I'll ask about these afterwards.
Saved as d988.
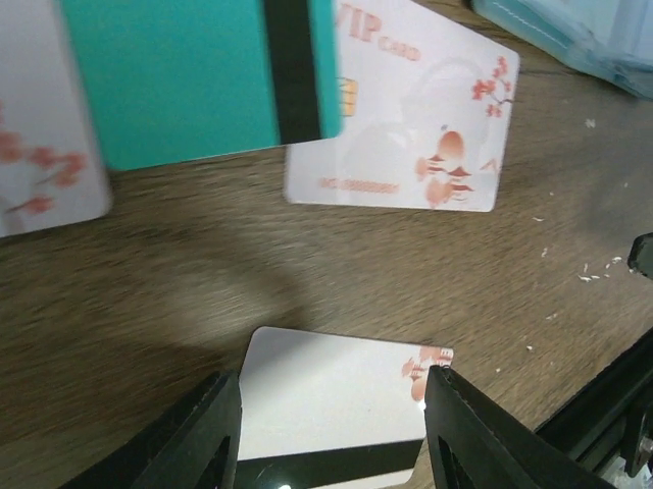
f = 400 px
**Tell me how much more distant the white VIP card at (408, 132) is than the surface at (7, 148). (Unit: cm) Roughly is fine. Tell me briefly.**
Looks like 5 cm.

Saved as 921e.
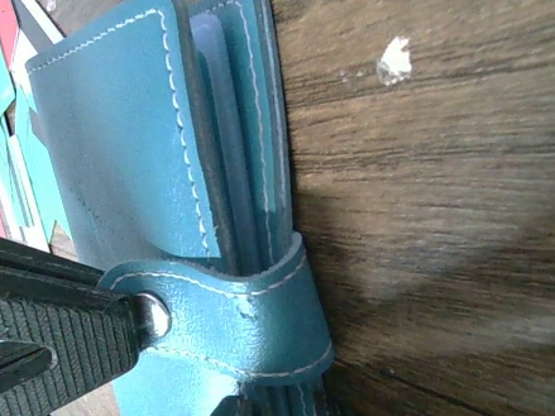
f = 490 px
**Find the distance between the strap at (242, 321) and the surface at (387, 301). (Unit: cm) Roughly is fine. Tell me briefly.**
Around 2 cm.

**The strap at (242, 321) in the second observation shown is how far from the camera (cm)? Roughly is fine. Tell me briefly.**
Maybe 8 cm.

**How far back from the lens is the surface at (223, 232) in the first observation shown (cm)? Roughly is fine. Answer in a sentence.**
I'd estimate 9 cm.

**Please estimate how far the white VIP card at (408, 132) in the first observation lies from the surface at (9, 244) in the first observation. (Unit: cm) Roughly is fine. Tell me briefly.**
roughly 9 cm

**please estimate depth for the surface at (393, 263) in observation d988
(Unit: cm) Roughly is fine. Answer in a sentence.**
The depth is 12 cm.

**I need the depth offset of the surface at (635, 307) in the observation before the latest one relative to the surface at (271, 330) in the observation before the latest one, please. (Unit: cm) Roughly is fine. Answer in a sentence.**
It's 17 cm deeper.

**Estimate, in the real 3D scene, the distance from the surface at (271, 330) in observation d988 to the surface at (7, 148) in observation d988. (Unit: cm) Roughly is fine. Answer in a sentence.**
That's roughly 6 cm.

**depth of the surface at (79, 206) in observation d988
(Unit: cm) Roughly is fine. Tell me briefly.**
About 7 cm from the camera.

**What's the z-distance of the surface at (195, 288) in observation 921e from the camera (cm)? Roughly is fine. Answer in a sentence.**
I'd say 8 cm.

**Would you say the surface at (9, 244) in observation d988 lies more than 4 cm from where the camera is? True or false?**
True.

